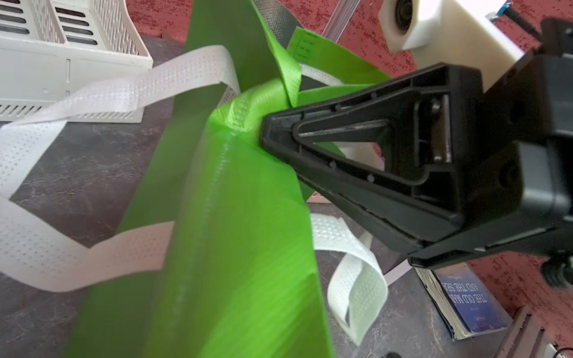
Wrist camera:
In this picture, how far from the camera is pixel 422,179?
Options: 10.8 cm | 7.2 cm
10.8 cm
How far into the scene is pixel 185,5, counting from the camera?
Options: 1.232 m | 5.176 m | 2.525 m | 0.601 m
0.601 m
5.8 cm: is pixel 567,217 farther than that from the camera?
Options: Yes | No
Yes
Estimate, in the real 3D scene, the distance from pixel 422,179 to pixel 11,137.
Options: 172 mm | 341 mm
172 mm
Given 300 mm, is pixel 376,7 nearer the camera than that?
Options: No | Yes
No
